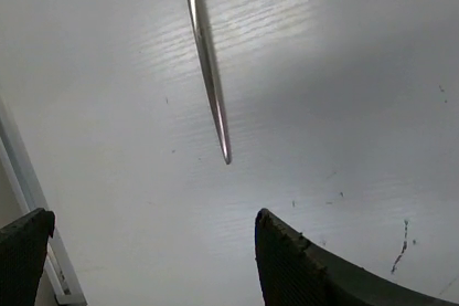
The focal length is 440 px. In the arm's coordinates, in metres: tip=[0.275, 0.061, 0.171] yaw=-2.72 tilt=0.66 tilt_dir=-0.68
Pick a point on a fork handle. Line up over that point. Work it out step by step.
Fork handle: pixel (202, 43)
Going straight down, the gripper lands at: (239, 125)
Gap right in the picture ≈ -0.026 m
Gap up in the picture ≈ 0.053 m
Picture right, in the arm's axes = (cos(yaw), sin(yaw)) = (cos(-2.72), sin(-2.72)) = (-0.912, -0.409)
Picture up, in the arm's axes = (-sin(yaw), cos(yaw)) = (0.409, -0.912)
Move = gap right × picture right + gap up × picture up = -0.026 × (-0.912, -0.409) + 0.053 × (0.409, -0.912) = (0.045, -0.038) m
New position = tip + move = (0.275, 0.061) + (0.045, -0.038) = (0.320, 0.023) m
Distance to move = √(0.045² + (-0.038)²) = 0.059 m
Lined up before the move (within 0.02 m)? 0.059 ≥ 0.02, so no
